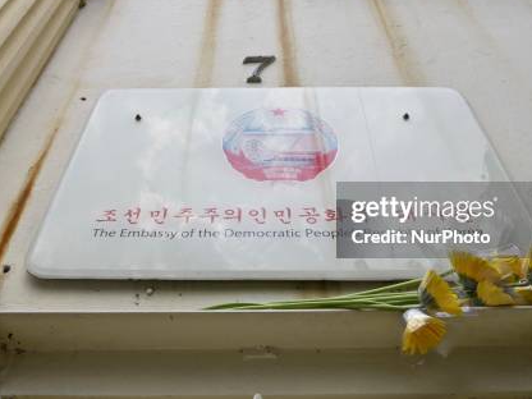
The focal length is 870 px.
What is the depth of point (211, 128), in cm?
157.9
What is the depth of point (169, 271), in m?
1.300
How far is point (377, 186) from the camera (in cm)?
143.3
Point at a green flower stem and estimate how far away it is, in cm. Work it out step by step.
Position in the image: (347, 301)
Endpoints: (206, 308), (452, 270)
Apparent size = sqrt((452 - 206)^2 + (308 - 270)^2) = 249 px
Physical size ≈ 34.2 cm
Depth = focal length * physical size / apparent size = 870 * 34.2 / 249 = 119.5 cm
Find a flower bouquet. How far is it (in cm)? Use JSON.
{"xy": [444, 293], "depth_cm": 112.4}
